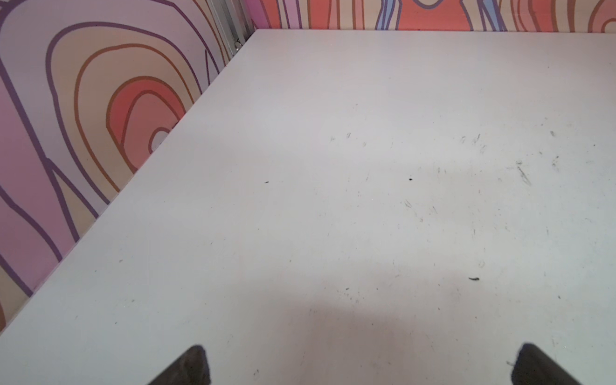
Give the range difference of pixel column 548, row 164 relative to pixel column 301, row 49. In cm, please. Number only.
-17.6
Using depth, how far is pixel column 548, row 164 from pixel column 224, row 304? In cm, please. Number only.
23.8
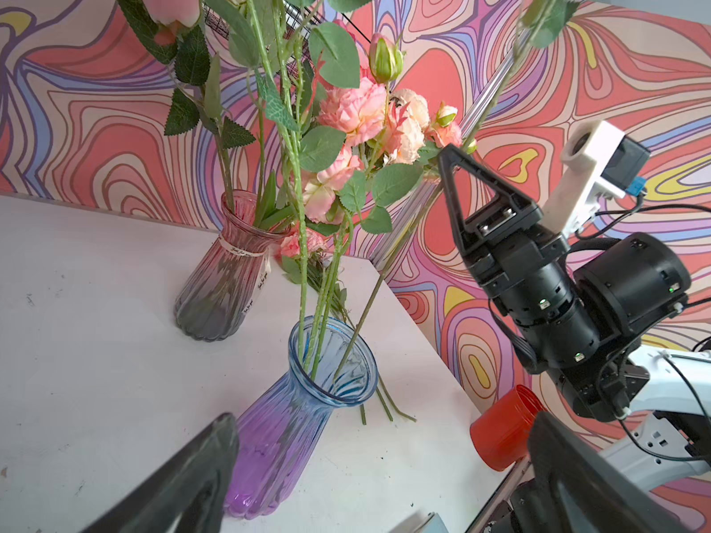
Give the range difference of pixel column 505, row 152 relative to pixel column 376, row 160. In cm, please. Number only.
55.7
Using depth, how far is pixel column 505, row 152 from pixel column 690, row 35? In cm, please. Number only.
41.6
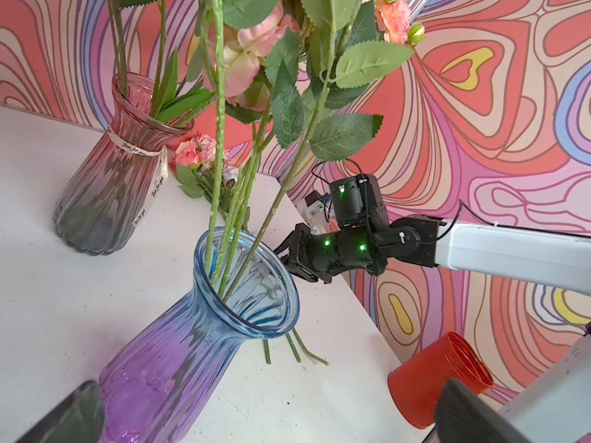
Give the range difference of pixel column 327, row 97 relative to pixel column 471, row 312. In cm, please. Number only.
-54.6
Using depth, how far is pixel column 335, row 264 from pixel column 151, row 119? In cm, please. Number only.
32.7
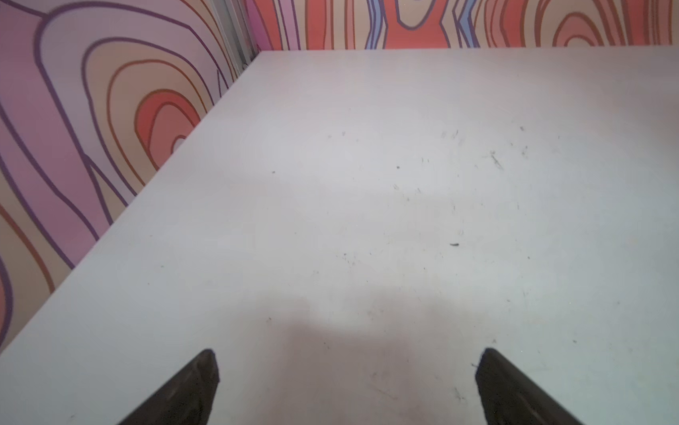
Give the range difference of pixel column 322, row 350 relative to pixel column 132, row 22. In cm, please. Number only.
-14.4
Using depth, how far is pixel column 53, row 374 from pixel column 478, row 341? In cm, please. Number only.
24.3
